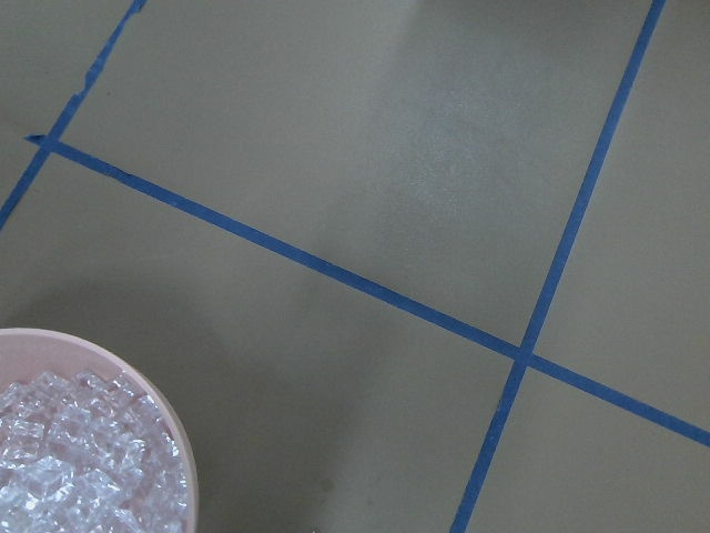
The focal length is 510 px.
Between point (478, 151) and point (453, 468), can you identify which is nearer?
point (453, 468)

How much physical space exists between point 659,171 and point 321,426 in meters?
0.337

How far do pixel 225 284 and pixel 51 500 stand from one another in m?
0.172

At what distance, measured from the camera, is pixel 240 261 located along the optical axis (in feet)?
1.276

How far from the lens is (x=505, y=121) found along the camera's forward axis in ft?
1.381

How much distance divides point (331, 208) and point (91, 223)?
18.3 cm

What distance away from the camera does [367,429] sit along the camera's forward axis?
368 millimetres

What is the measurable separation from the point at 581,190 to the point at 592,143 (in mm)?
42

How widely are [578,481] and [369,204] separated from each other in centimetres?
25.3

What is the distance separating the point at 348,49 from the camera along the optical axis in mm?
430

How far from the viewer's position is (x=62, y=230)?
0.389 metres

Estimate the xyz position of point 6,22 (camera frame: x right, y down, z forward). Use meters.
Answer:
(-0.292, -0.202, 0.424)

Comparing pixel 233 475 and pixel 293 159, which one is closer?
pixel 233 475

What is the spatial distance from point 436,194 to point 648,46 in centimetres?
23.4

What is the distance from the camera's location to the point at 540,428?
0.372m

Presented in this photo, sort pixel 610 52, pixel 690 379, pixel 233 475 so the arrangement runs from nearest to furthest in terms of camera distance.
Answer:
pixel 233 475 → pixel 690 379 → pixel 610 52

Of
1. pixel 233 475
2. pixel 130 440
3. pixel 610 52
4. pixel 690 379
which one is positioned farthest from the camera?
pixel 610 52

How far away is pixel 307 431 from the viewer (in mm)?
366

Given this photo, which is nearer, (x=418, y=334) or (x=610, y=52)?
(x=418, y=334)

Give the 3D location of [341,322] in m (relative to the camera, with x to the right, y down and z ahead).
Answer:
(-0.011, 0.043, 0.382)

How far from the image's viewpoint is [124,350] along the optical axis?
1.221ft

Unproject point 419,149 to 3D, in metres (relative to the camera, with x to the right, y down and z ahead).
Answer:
(0.051, -0.093, 0.413)

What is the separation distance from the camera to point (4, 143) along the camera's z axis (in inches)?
15.83
